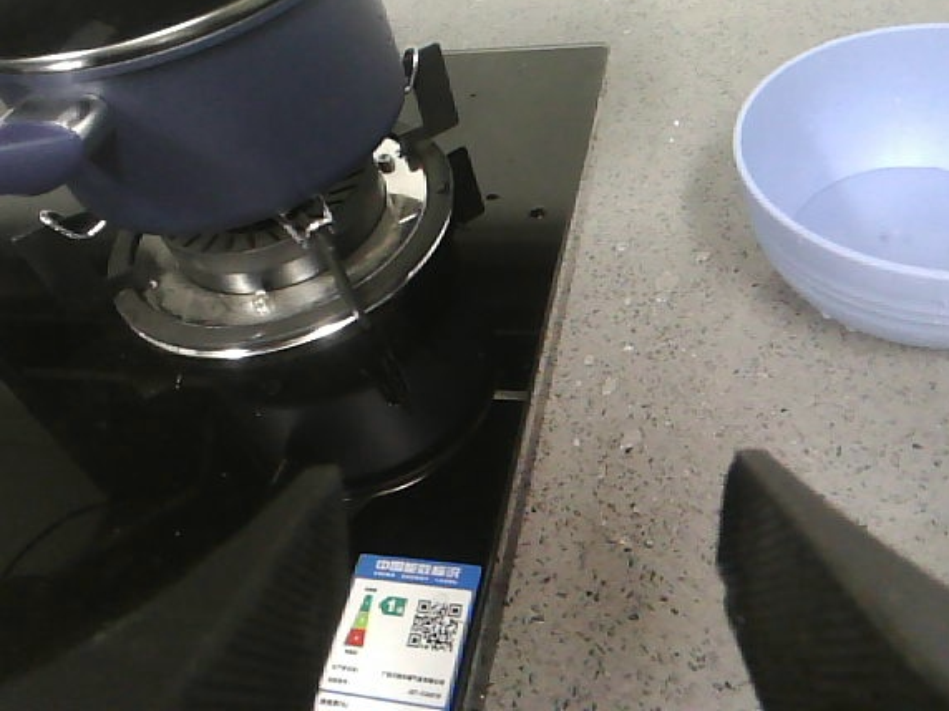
Robot, how far forward along the approach axis is the light-blue bowl at (898, 151) from your fingertips in millimetres? Digits only.
274
In which lateral direction, left or right, does the light-blue bowl at (898, 151) sit relative to the gripper?
right
vertical distance from gripper axis to the pot at (201, 65) (tool frame) in millimetres? Digits only. Positive means up.
47
State whether the pot at (201, 65) appears left or right of the gripper.
left
Based on the wrist camera, what up or down move of the end effector aligns it with the light-blue bowl at (898, 151) in millimetres? Digits only. Use signs: + is up.
1
